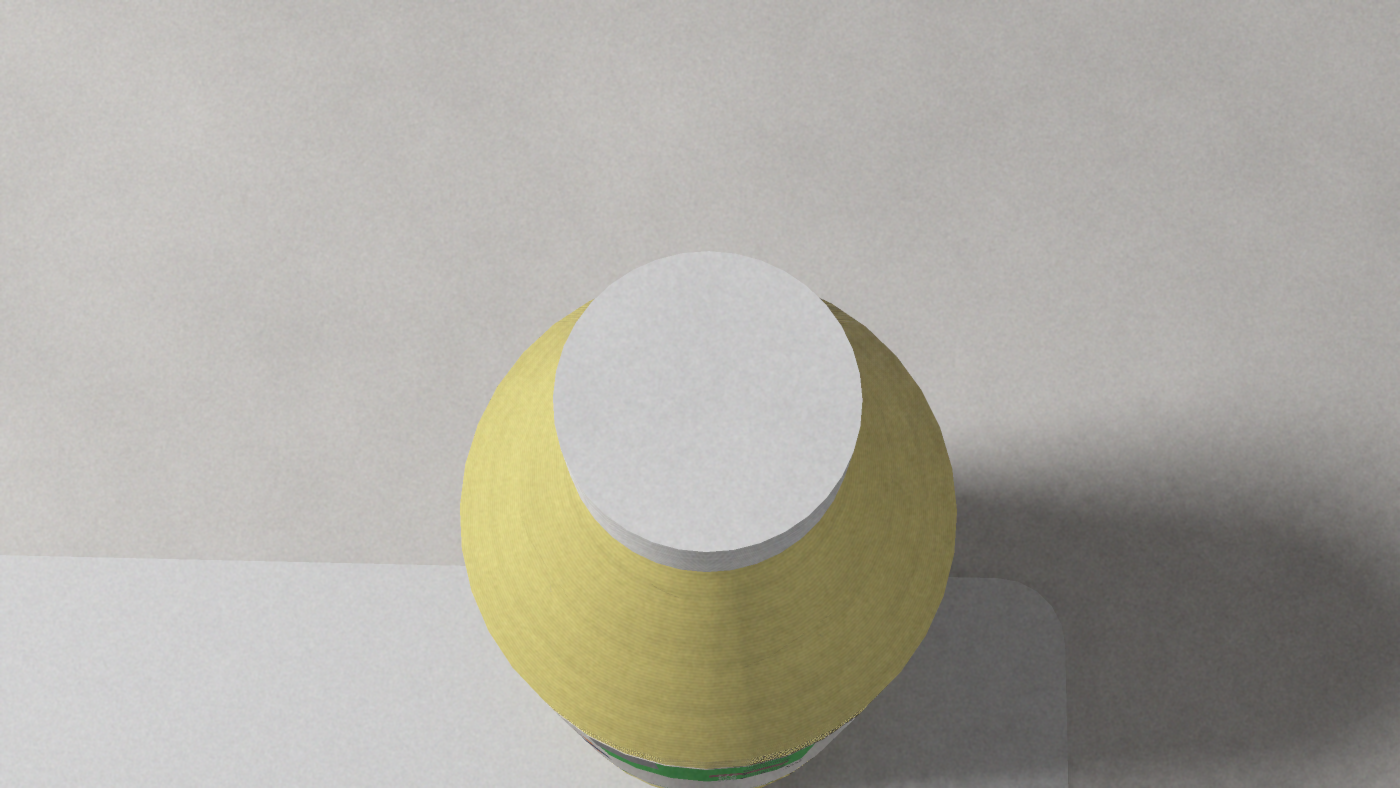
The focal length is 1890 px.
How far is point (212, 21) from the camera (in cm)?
40.5
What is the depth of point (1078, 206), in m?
0.394
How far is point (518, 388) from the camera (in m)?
0.235
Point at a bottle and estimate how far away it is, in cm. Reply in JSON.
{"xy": [708, 478], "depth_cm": 18.1}
